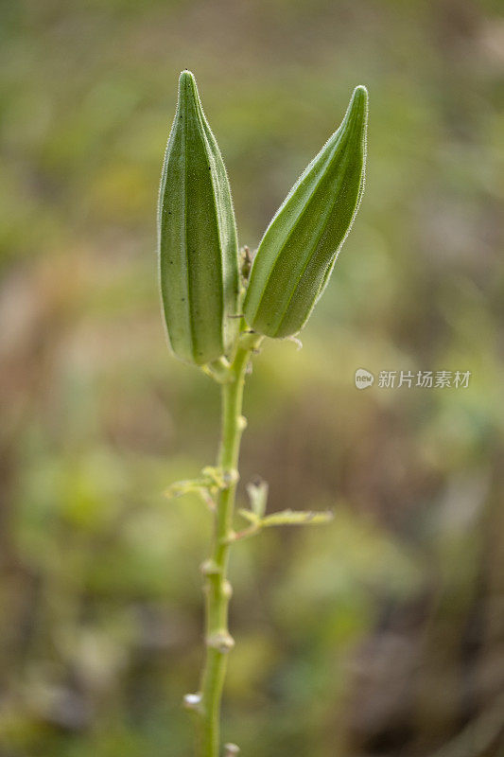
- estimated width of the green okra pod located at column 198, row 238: 0.031 metres
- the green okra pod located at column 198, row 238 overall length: 0.118 metres
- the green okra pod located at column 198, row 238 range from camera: 0.449 metres
